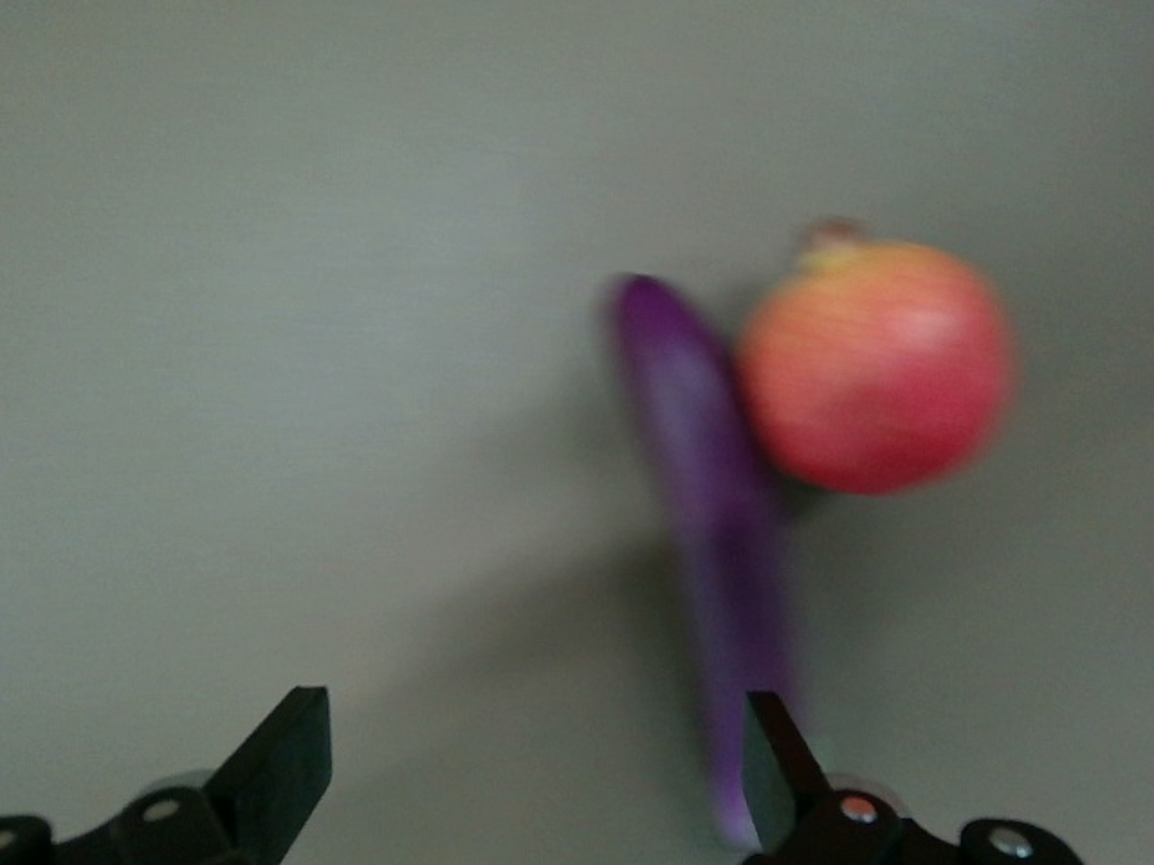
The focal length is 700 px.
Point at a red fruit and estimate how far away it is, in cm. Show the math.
Position in the image: (875, 361)
Edge pixels: (746, 331), (1007, 403)
Size in the image = √((1007 − 746)² + (403 − 331)²) = 271 px
True size ≈ 7.6 cm
Depth = focal length × true size ÷ size in the image = 700 × 7.6 ÷ 271 = 19.6 cm
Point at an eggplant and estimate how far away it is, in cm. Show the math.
Position in the image: (714, 476)
Edge pixels: (680, 564), (782, 542)
Size in the image = √((782 − 680)² + (564 − 542)²) = 104 px
True size ≈ 3.5 cm
Depth = focal length × true size ÷ size in the image = 700 × 3.5 ÷ 104 = 23.6 cm
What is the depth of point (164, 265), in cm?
24.4
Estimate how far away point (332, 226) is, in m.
0.243
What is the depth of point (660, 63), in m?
0.236
